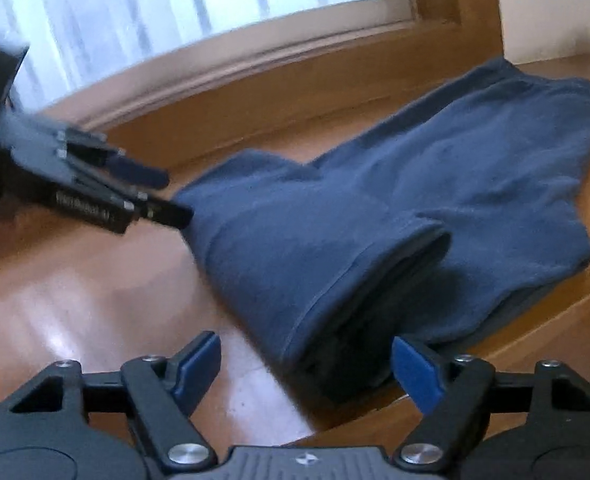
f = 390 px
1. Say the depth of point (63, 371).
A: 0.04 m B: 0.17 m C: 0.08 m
C: 0.08 m
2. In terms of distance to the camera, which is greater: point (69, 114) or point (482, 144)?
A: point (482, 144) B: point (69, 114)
B: point (69, 114)
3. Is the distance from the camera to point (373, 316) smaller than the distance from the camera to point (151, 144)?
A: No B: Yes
B: Yes
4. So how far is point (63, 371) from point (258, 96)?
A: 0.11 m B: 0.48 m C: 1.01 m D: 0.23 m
B: 0.48 m
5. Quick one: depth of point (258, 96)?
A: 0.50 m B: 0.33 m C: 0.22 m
A: 0.50 m
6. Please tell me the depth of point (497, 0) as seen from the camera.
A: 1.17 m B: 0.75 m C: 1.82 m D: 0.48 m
D: 0.48 m
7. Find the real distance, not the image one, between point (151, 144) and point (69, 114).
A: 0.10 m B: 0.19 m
B: 0.19 m
